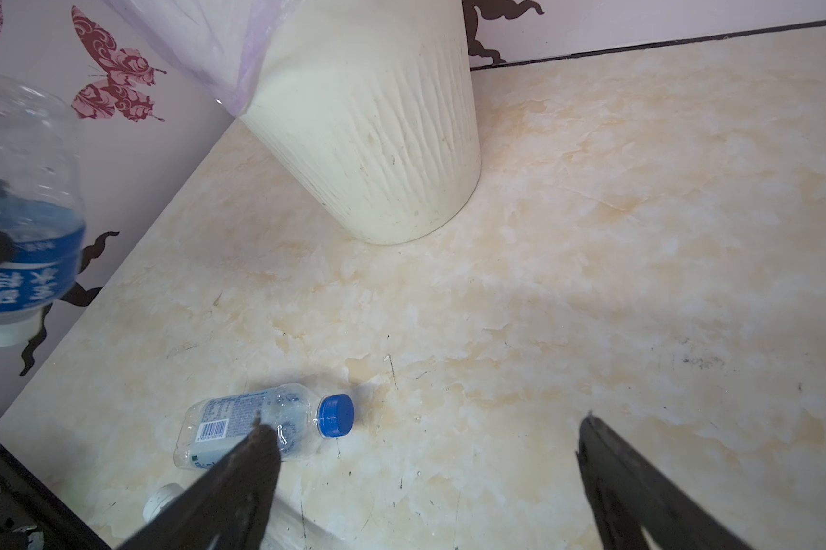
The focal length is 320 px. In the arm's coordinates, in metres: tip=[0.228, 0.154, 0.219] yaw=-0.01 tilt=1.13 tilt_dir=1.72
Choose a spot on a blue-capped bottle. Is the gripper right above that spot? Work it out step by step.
Blue-capped bottle: at (298, 412)
Spot straight below the gripper: (507, 481)
Error right in the image ≈ -0.180 m
Error up in the image ≈ 0.052 m
Image right, in the arm's axes = (cos(yaw), sin(yaw)) = (cos(-0.01), sin(-0.01)) = (1.000, -0.010)
Image up, in the arm's axes = (-sin(yaw), cos(yaw)) = (0.010, 1.000)
Move = error right * image right + error up * image up = -0.180 * (1.000, -0.010) + 0.052 * (0.010, 1.000) = (-0.179, 0.054) m
New position = tip + move = (0.228, 0.154) + (-0.179, 0.054) = (0.049, 0.208) m
Length of the move = sqrt((-0.179)^2 + 0.054^2) = 0.187 m
Lined up (within 0.02 m)? 0.187 >= 0.02, so no
